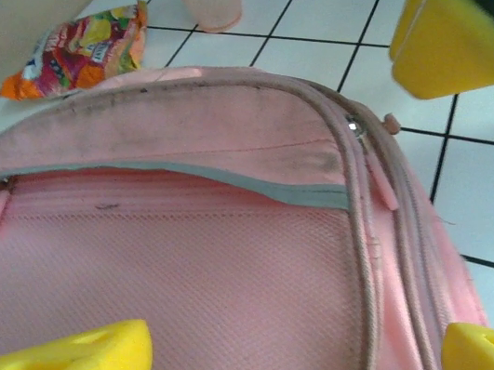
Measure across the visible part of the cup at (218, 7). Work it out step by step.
Real size ≈ 6.1 cm
Edge pixels: (186, 7), (242, 7)
Size in the image = 242 - 186 = 56 px
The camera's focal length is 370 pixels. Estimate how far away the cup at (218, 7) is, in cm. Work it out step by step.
Depth = focal length * real size / size in the image = 370 * 6.1 / 56 = 40.3 cm
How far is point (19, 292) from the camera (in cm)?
16.4
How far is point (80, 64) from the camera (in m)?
0.384
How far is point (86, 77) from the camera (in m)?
0.387
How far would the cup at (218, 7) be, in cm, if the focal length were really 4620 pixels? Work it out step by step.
Depth = focal length * real size / size in the image = 4620 * 6.1 / 56 = 503.2 cm
